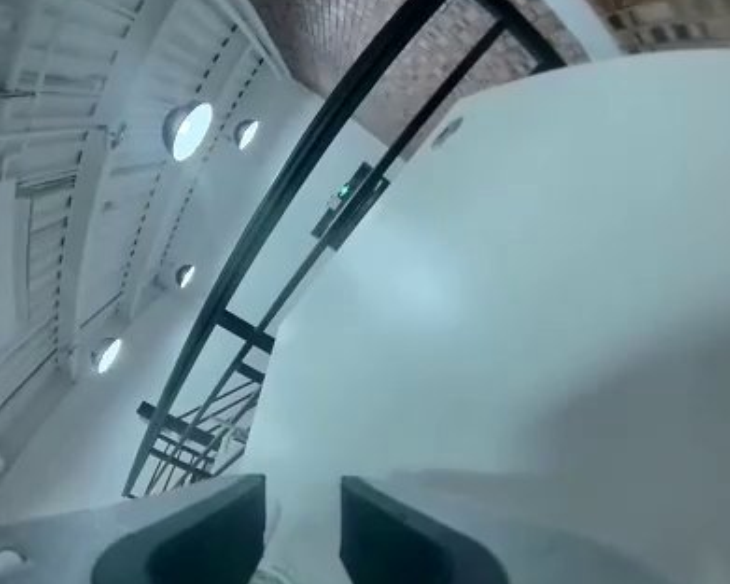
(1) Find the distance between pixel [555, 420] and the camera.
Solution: Pixel [555, 420] sits about 0.100 metres away.
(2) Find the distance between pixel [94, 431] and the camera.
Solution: Pixel [94, 431] sits about 2.553 metres away.
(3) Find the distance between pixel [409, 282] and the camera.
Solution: Pixel [409, 282] sits about 0.268 metres away.
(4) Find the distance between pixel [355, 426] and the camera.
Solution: Pixel [355, 426] sits about 0.199 metres away.
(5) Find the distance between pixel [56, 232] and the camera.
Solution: Pixel [56, 232] sits about 1.832 metres away.
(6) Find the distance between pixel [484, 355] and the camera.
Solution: Pixel [484, 355] sits about 0.151 metres away.
